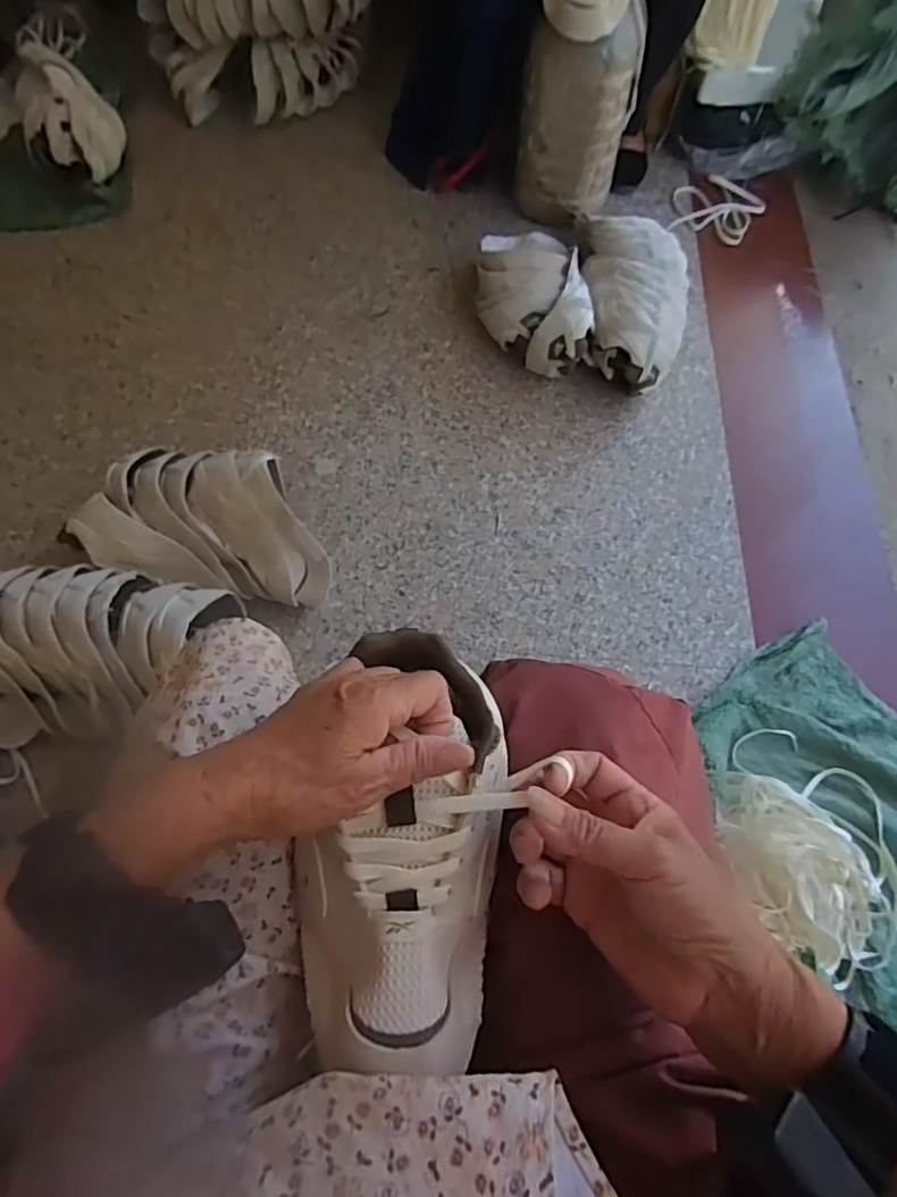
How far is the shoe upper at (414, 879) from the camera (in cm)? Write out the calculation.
Endpoints: (417, 629), (369, 1074)
Real size ≈ 23.9 cm
Apparent size = √((417 − 369)² + (1074 − 629)²) = 448 px
Focal length ≈ 640 px
Depth = focal length × real size ÷ apparent size = 640 × 23.9 ÷ 448 = 34.1 cm
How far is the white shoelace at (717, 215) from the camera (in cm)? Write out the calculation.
Endpoints: (675, 189), (763, 214)
Real size ≈ 19.1 cm
Apparent size = √((763 − 675)² + (214 − 189)²) = 91 px
Depth = focal length × real size ÷ apparent size = 640 × 19.1 ÷ 91 = 134.3 cm
